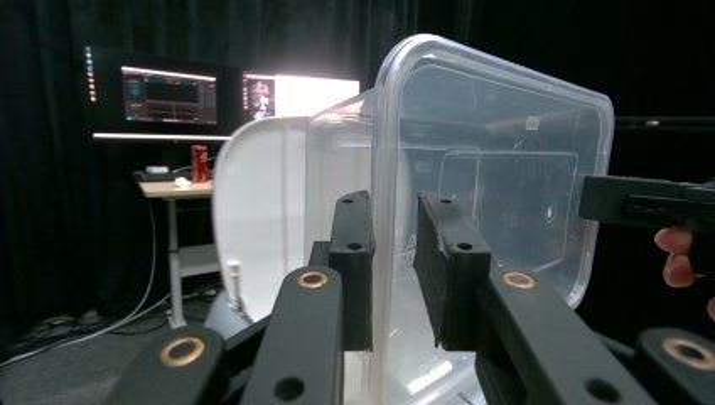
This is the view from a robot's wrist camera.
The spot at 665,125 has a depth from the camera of 40.3 inches.
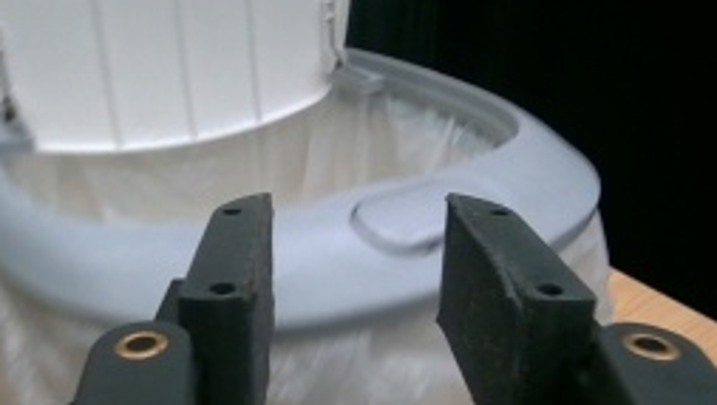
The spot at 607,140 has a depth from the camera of 59.3 inches.
